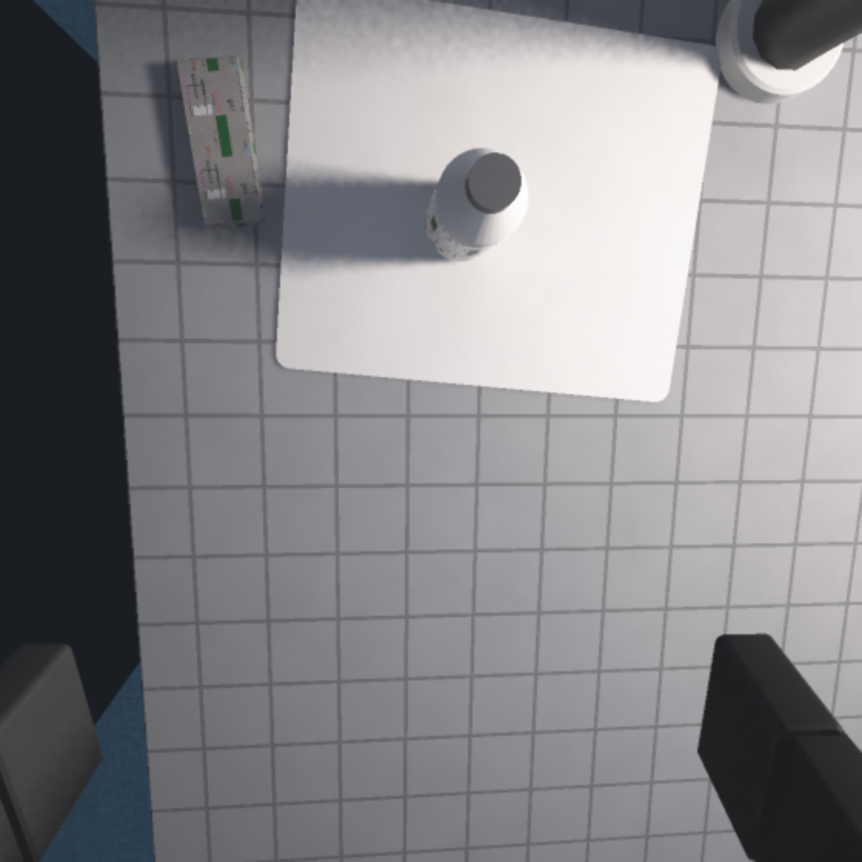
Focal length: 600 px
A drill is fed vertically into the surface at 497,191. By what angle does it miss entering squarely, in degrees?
0

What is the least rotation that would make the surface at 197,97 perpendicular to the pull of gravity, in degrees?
0

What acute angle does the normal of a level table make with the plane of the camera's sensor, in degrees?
79

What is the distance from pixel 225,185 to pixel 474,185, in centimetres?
20.0

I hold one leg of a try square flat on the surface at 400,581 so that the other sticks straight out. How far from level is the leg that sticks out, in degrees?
90

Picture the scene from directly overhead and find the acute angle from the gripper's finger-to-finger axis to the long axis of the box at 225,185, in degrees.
85

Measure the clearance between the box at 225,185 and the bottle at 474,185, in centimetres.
11.8

